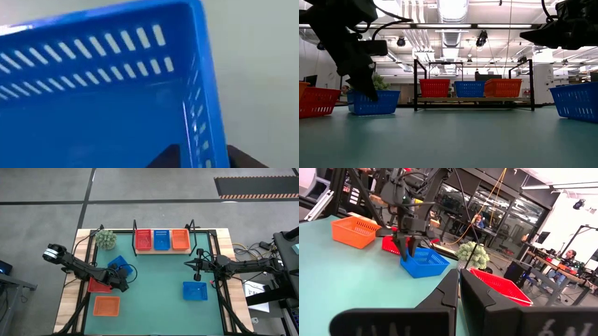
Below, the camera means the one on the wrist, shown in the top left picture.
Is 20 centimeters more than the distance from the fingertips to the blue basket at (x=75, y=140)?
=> Yes
